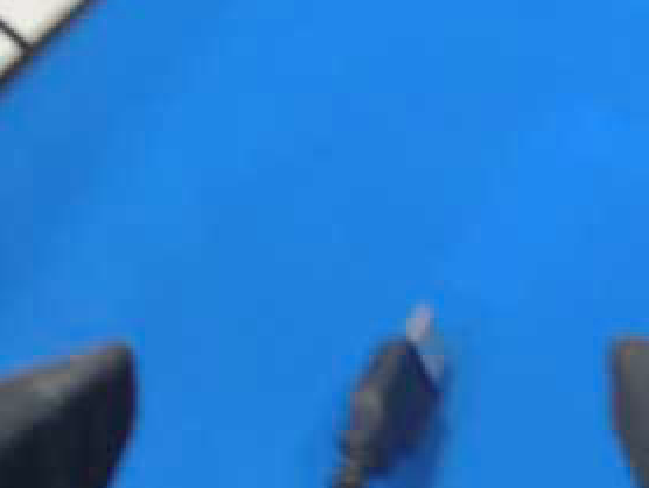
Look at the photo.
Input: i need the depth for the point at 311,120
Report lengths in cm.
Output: 33.4
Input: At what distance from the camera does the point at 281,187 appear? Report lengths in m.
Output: 0.320
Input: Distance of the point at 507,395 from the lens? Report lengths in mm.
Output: 289
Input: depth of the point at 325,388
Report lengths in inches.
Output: 11.3
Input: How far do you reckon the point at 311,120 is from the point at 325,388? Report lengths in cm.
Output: 7.3
